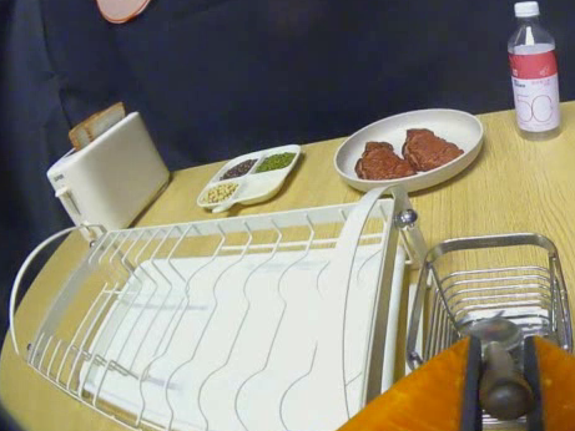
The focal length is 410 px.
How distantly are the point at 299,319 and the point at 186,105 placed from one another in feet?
2.15

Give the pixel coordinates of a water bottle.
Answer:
[534,71]

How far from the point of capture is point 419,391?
4.18 inches

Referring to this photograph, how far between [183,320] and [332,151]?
0.36 metres

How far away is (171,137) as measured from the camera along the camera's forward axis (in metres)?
0.92

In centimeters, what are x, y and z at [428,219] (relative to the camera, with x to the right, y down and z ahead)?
(13.3, 0.5, 37.2)

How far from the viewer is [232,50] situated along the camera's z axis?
0.71 m

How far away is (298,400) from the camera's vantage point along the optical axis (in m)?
0.27

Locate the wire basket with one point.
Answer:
(488, 280)

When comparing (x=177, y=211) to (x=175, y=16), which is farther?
(x=175, y=16)

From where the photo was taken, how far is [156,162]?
0.73 meters

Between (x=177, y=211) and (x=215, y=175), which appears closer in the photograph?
(x=177, y=211)

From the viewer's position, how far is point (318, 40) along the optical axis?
2.058 feet

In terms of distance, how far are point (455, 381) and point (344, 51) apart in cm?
63.0

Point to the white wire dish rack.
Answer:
(225, 323)

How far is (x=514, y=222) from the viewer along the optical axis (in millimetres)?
314

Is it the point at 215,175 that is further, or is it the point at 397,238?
the point at 215,175

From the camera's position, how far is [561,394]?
0.08 meters

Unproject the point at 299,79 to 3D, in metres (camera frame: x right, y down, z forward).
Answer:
(0.007, -0.266, 0.688)

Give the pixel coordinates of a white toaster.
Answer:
(106, 175)

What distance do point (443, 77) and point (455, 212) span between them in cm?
34.1

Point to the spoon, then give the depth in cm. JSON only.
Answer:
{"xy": [503, 393], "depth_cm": 9.3}
